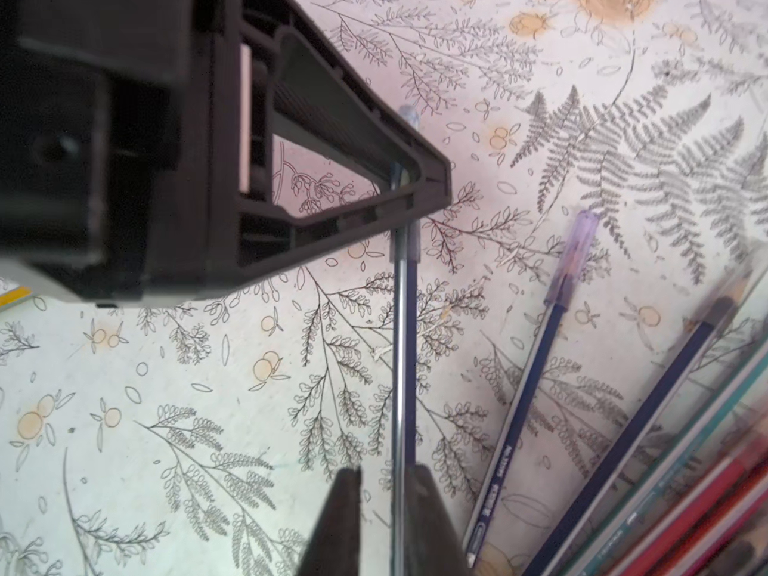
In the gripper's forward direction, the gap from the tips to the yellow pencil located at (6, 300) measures 11.8 centimeters.
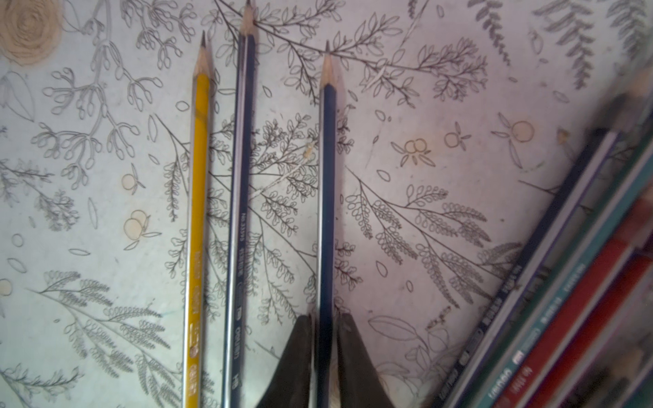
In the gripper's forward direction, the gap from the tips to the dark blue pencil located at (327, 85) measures 4.4 centimeters.
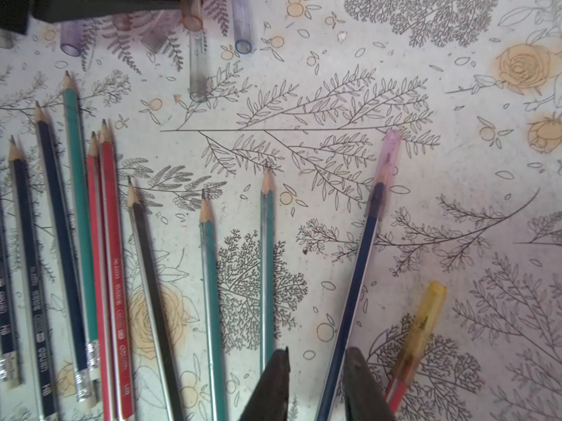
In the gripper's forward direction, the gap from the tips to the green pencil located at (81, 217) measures 7.5 centimeters.
